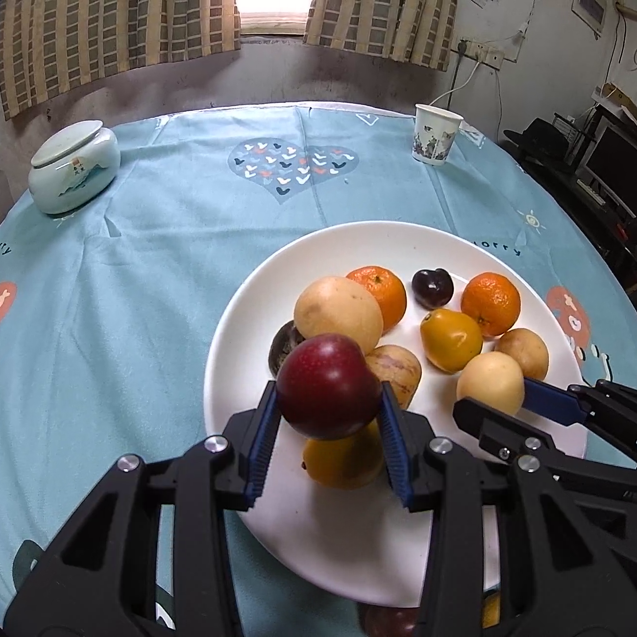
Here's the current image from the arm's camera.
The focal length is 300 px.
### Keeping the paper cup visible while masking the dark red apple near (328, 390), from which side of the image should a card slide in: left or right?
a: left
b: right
a

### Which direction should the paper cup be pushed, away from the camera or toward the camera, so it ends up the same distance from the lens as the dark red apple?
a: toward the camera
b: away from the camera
a

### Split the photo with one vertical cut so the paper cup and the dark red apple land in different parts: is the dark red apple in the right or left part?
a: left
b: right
a

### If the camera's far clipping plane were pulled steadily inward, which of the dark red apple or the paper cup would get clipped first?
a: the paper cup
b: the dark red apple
a

